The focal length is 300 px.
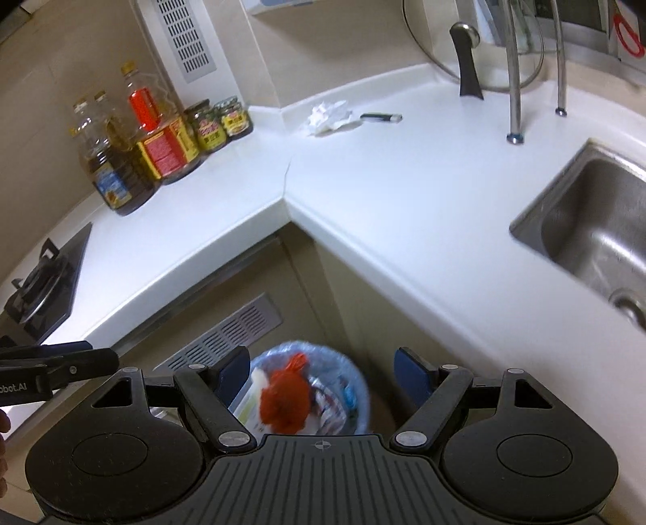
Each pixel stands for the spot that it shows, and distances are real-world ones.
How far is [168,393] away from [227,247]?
312 mm

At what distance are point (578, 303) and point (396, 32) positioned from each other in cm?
69.3

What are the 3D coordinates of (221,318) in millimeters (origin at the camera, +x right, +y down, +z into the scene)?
(-150, 56, 455)

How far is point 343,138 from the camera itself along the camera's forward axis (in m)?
0.47

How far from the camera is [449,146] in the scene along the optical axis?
366mm

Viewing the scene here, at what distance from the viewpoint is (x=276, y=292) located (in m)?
0.49

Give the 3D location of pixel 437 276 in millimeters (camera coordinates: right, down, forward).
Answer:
(95, -5, 226)

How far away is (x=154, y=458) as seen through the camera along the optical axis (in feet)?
0.15

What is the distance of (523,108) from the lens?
0.42 meters

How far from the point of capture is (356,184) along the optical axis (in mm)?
352

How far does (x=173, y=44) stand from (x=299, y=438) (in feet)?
2.63

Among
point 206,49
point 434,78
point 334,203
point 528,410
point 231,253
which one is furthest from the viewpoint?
point 434,78

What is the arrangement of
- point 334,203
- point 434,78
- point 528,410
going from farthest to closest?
point 434,78 > point 334,203 > point 528,410

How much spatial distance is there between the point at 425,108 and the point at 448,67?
24.6cm

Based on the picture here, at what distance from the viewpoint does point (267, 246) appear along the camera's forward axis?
16.99 inches

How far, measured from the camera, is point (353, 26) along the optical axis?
46.9cm

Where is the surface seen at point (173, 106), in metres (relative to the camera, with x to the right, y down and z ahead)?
(-0.308, -0.375, 0.518)

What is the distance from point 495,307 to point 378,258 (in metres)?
0.11

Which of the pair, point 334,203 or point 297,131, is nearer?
point 334,203

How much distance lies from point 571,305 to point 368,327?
0.33 meters

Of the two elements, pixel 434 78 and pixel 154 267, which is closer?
pixel 154 267

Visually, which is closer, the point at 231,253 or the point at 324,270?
the point at 231,253

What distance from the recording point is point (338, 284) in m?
0.50
